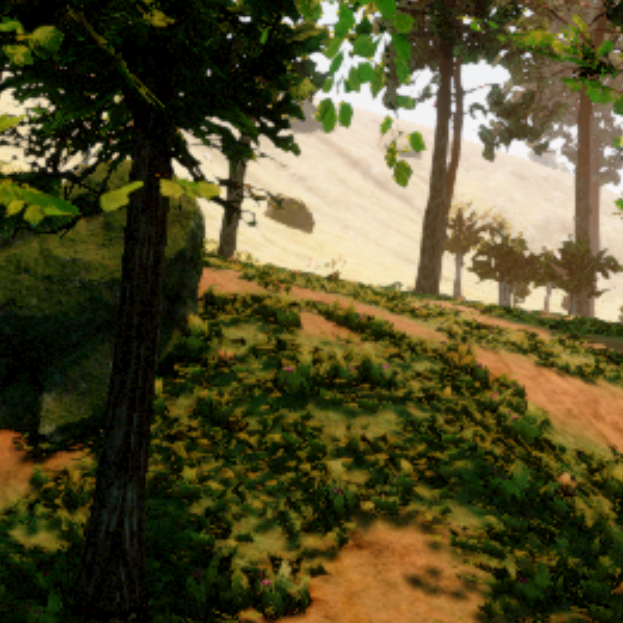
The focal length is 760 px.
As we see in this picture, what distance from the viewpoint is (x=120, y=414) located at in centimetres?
721

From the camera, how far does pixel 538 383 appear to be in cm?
1549

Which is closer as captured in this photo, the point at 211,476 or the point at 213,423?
the point at 211,476

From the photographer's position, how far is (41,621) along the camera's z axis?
6742 mm

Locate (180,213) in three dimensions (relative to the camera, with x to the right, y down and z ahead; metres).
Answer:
(-2.23, -1.66, 12.55)

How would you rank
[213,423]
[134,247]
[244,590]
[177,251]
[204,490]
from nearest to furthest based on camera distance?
[134,247]
[244,590]
[204,490]
[213,423]
[177,251]

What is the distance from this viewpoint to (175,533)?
9.02m

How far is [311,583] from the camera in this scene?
332 inches

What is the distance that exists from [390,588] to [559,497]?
3373 mm

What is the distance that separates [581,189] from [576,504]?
1559 inches

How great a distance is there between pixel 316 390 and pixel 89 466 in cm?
348

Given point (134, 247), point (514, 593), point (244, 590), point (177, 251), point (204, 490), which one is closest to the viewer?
point (134, 247)

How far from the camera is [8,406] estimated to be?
10.3 metres

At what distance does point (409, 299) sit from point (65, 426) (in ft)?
37.8

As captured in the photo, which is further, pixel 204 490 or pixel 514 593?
pixel 204 490

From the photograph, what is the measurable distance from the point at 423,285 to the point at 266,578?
2810cm

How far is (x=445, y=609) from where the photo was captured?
814 centimetres

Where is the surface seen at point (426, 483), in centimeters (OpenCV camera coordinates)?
(124, 196, 1012)

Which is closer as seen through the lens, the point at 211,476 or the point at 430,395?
the point at 211,476

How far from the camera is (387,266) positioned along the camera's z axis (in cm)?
6603

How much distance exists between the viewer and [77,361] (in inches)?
423

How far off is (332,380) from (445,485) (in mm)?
2299

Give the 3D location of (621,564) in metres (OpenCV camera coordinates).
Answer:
(3.08, 2.52, 9.42)
